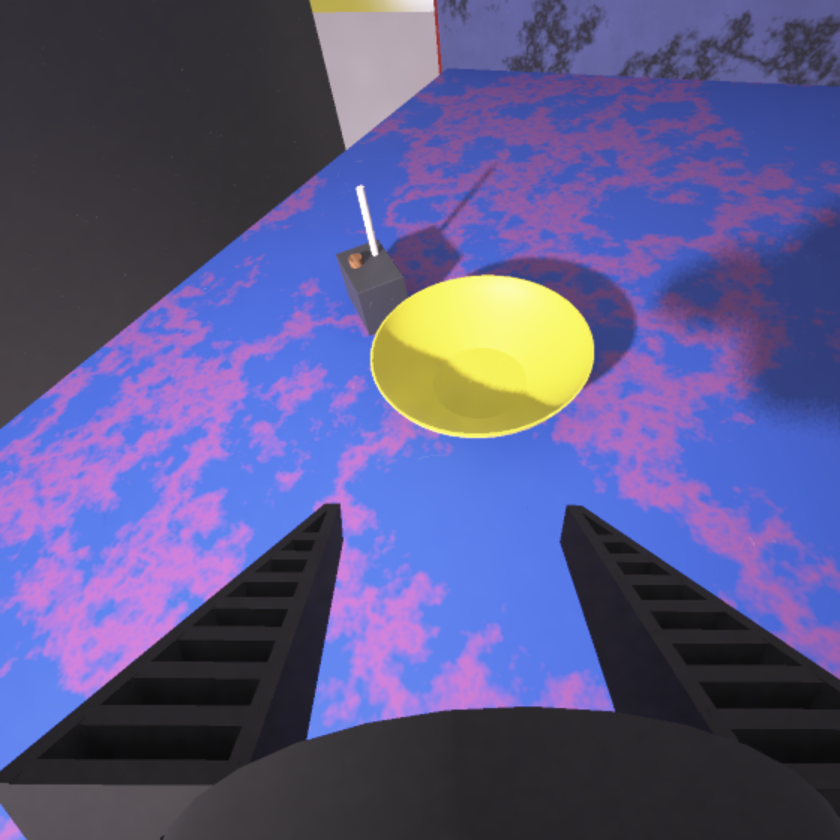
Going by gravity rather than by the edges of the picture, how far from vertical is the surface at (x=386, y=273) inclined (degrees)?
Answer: 89
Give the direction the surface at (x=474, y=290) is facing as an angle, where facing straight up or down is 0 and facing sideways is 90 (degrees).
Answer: 55
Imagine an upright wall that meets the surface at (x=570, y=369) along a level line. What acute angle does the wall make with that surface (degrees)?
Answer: 44
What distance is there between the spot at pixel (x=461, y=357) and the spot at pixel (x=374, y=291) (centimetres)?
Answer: 8.8
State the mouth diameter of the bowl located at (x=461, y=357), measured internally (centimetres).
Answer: 15.1
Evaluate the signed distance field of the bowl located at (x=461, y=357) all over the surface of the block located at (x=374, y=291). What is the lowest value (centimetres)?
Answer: 1.9
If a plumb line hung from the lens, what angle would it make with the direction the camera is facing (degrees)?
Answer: 37
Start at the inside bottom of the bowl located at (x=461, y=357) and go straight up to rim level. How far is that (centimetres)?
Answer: 3.9
